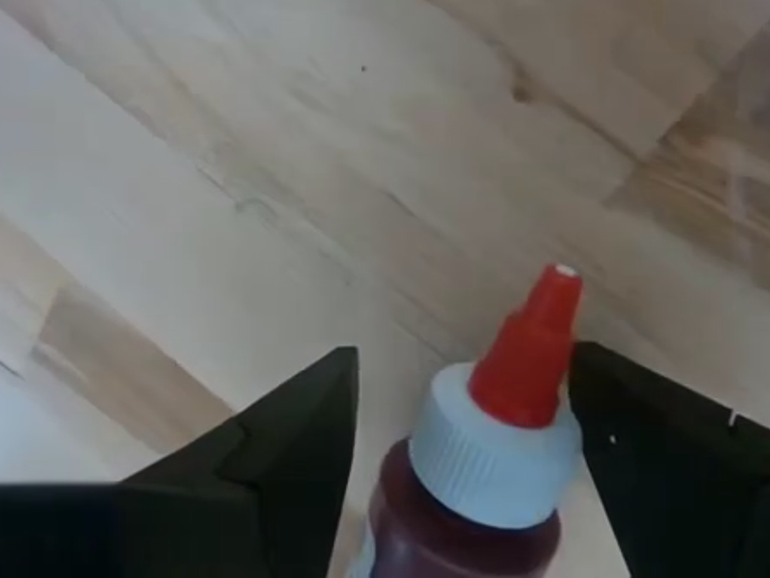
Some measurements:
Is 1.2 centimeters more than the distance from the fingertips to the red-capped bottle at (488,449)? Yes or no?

No

